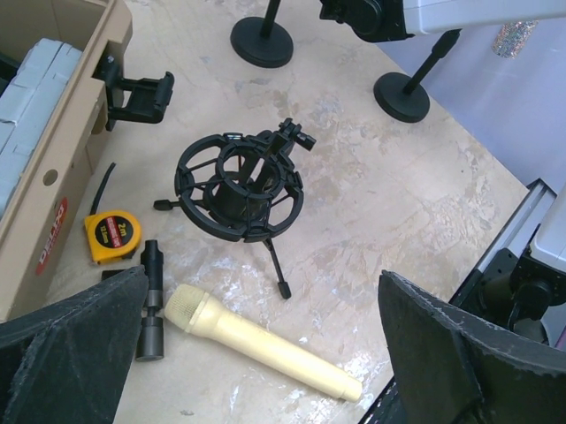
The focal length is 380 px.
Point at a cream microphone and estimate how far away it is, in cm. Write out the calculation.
Pixel: (195, 311)
Endpoints: (171, 297), (352, 401)
Apparent size = √((352 − 171)² + (401 − 297)²) = 209 px
Actual size ≈ 22.9 cm
Distance = focal length × actual size / apparent size = 380 × 22.9 / 209 = 41.6 cm
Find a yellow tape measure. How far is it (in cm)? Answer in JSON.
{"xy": [112, 227], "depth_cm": 42.5}
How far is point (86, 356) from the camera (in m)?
0.098
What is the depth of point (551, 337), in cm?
55.6
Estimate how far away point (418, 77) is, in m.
0.657
